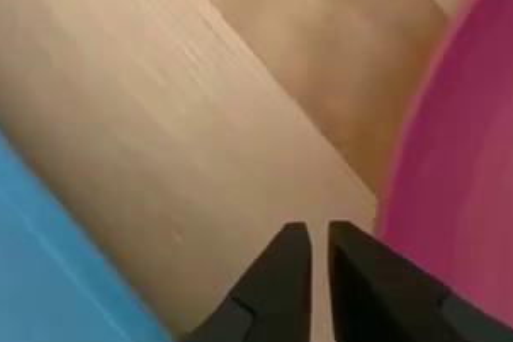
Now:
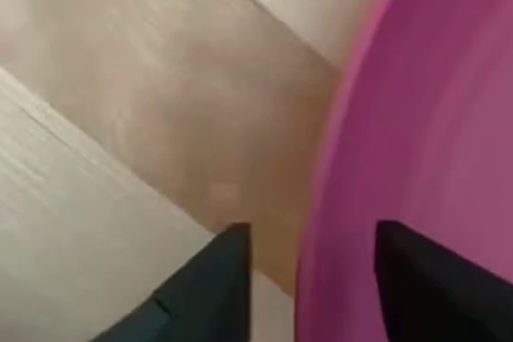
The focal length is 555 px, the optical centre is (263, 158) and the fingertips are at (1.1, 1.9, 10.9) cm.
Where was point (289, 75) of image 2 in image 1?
[409, 19]
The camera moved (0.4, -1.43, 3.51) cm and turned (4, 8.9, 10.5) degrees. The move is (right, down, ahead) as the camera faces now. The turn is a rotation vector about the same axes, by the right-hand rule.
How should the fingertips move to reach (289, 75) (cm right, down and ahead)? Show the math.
Same point in image 1: (409, 19)
Lens distortion: small
Without the rotation = (409, 19) rotated by (-4, -8.9, -10.5) degrees = (296, 47)
Shift in y = 47 − 75 = -28 px
Pixels from centre = 47 − 158 = -111 px
Depth = (focal length × move down − pixels from centre × move ahead) / shift = (555 × (-1.43) − (-111) × 3.51) / (-28) = (-793.65 − (-389.61)) / (-28) = -404.04 / (-28) = 14.4 cm
Right of the camera = (x − centre x) × depth / focal length = (289 − 263) × 14.4 / 555 = 0.7 cm
Down from the camera = (y − centre y) × depth / focal length = (75 − 158) × 14.4 / 555 = -2.2 cm
Offset = (right, down, depth) − fingertips = (0.7, -2.2, 14.4) − (1.1, 1.9, 10.9) = (-0.4, -4.1, 3.5) cm
Between the fingers? no
